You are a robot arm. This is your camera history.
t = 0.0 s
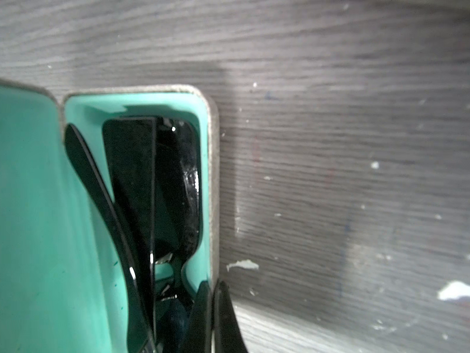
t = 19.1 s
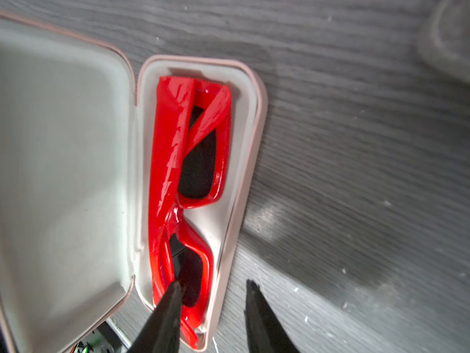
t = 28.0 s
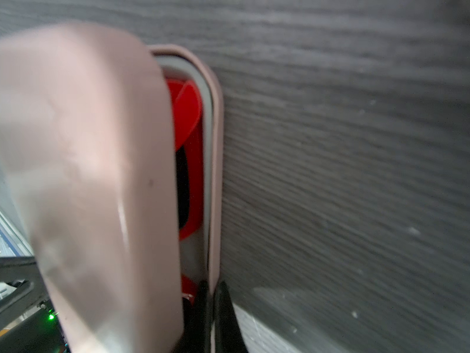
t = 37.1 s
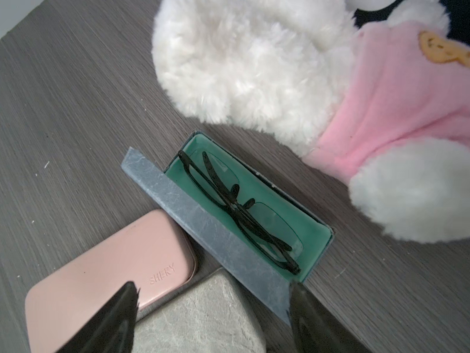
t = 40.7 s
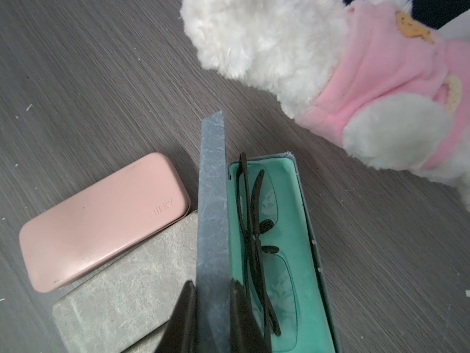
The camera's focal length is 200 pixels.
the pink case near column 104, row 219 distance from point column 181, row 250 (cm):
7.9
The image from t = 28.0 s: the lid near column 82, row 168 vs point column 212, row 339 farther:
point column 212, row 339
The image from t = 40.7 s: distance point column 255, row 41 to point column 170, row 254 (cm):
17.1
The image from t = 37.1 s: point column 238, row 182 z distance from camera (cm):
19.5
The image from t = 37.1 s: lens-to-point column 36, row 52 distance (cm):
29.0
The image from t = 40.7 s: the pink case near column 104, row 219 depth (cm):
17.8
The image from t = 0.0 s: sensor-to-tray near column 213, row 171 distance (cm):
7.6
